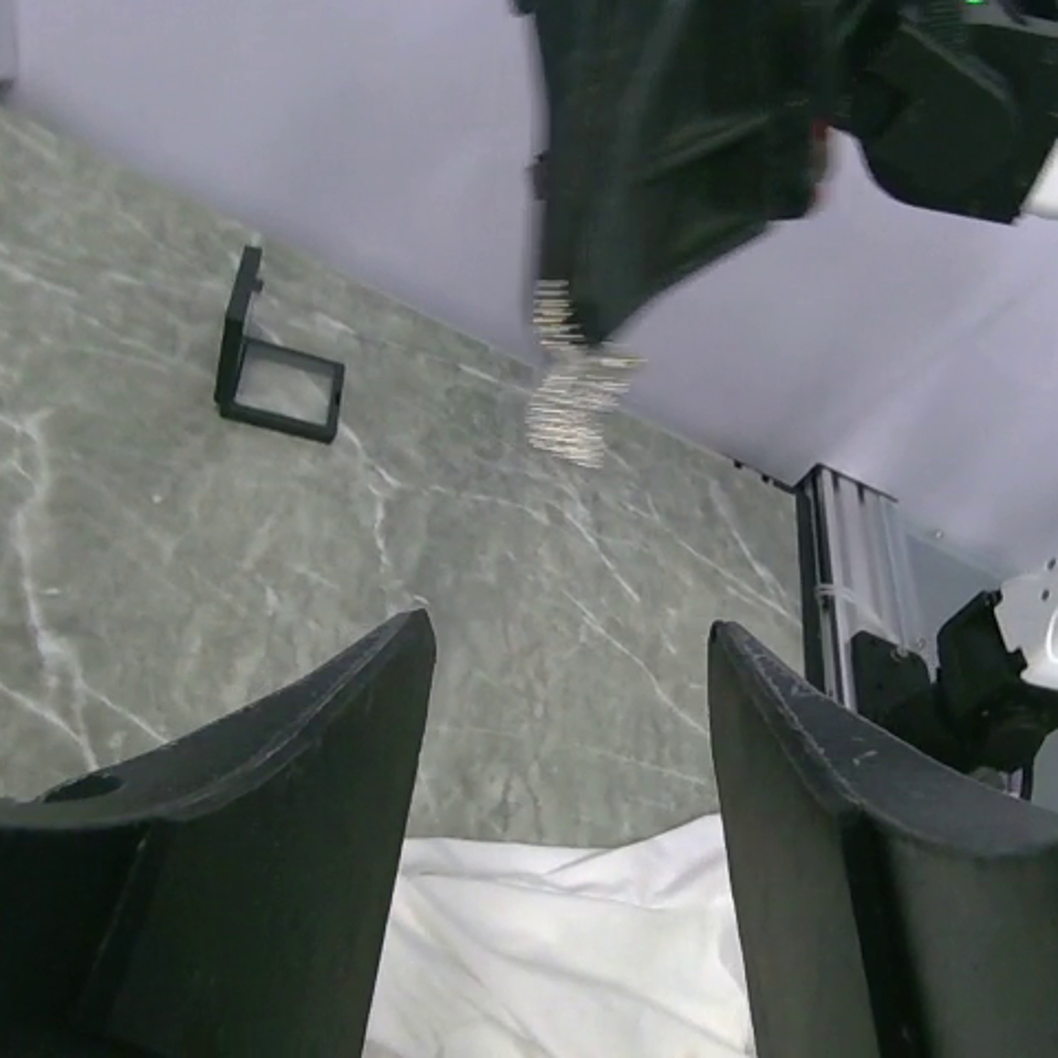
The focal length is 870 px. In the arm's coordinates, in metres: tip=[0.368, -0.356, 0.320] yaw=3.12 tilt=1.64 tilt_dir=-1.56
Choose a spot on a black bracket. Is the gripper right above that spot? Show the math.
Black bracket: pixel (239, 351)
Going straight down, the gripper lands at: (283, 1040)
Offset right in the picture ~ -0.119 m
Offset up in the picture ~ 0.321 m
Picture right, in the arm's axes = (cos(yaw), sin(yaw)) = (cos(3.12), sin(3.12)) = (-1.000, 0.022)
Picture up, in the arm's axes = (-sin(yaw), cos(yaw)) = (-0.022, -1.000)
Move = offset right * picture right + offset up * picture up = -0.119 * (-1.000, 0.022) + 0.321 * (-0.022, -1.000) = (0.112, -0.324) m
New position = tip + move = (0.368, -0.356) + (0.112, -0.324) = (0.480, -0.680) m
Length of the move = sqrt(0.112**2 + (-0.324)**2) = 0.343 m
Lined up (within 0.02 m)? 0.343 >= 0.02, so no
